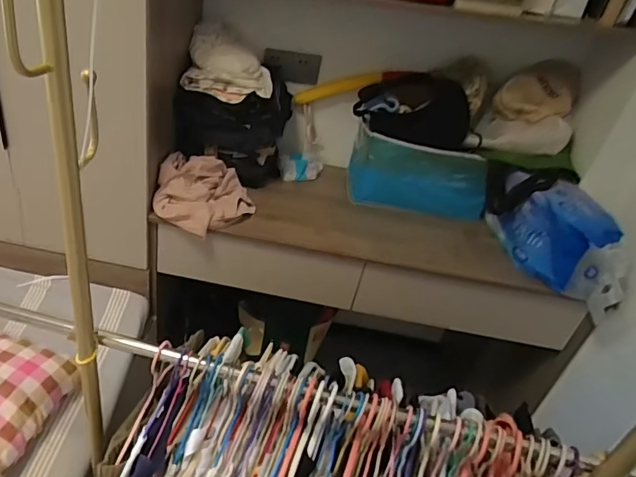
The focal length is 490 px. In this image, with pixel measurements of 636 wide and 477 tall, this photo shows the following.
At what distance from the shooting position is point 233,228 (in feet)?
4.180

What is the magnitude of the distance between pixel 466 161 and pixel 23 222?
1199 millimetres

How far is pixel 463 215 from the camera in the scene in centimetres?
143.7

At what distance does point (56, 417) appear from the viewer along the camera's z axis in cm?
97.4

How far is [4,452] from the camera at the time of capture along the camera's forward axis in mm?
850

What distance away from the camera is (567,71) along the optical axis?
1413mm

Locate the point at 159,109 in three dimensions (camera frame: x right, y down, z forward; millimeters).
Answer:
(-381, -310, 1111)

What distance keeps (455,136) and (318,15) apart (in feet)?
1.618

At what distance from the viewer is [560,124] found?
1.292 metres

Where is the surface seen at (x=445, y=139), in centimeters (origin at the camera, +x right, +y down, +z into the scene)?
(32.7, -26.6, 137.4)

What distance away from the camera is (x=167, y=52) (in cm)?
110.5

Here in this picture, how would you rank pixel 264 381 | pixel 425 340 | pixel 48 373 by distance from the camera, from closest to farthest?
1. pixel 264 381
2. pixel 48 373
3. pixel 425 340

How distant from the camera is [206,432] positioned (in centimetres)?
77.4

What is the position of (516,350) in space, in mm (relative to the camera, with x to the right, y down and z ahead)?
(579, 334, 1603)

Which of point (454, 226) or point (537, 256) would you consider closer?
point (537, 256)

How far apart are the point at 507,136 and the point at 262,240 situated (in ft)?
2.336

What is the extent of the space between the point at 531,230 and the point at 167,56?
97.4 centimetres

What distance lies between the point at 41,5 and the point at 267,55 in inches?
41.27

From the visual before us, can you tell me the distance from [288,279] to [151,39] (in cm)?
70.3

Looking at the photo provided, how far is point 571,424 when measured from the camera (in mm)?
1491

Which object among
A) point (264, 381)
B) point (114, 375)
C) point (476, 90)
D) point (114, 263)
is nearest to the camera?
point (264, 381)

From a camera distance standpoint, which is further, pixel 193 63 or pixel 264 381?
pixel 193 63

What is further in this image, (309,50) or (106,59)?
(309,50)
